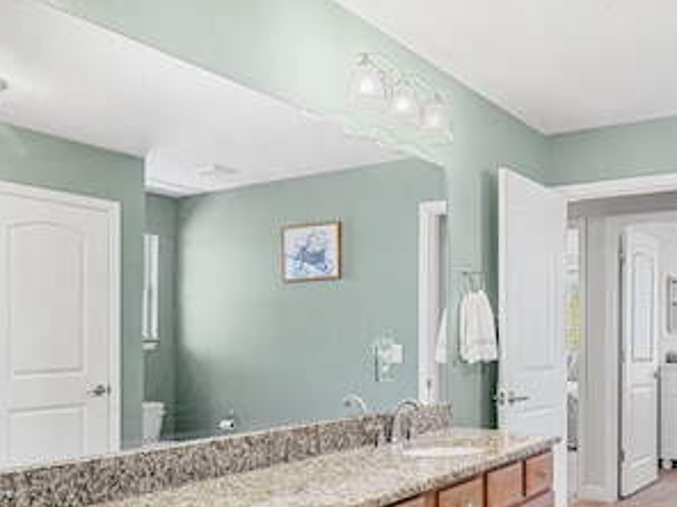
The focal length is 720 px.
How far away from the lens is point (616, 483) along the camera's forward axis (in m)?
4.62

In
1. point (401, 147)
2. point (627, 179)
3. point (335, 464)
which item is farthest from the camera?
point (627, 179)

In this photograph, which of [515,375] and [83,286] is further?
[515,375]

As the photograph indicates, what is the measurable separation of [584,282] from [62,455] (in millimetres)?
3808

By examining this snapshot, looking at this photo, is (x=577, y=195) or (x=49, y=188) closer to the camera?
(x=49, y=188)

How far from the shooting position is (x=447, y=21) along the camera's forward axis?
2845 millimetres

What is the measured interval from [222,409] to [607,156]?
265cm

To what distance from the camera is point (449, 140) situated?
3.21 metres

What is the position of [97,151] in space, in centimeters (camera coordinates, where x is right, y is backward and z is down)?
(-59, -206, -25)

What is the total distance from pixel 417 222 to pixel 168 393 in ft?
4.29

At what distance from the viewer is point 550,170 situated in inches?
163

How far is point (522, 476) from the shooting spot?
2.49m

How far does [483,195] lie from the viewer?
3507mm

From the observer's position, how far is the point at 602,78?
323cm

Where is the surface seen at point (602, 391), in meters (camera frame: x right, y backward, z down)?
(1.80, -4.64, 0.93)

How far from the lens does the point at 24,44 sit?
76.1 inches

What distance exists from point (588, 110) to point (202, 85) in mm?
2164

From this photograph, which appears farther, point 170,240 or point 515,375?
point 515,375

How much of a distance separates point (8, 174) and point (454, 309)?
184 cm

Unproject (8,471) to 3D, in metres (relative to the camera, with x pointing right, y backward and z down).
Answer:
(-0.72, -1.76, 0.50)

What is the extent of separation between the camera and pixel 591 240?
15.8 feet

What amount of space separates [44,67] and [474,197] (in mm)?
1973

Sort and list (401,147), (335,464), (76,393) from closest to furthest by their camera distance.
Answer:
1. (76,393)
2. (335,464)
3. (401,147)
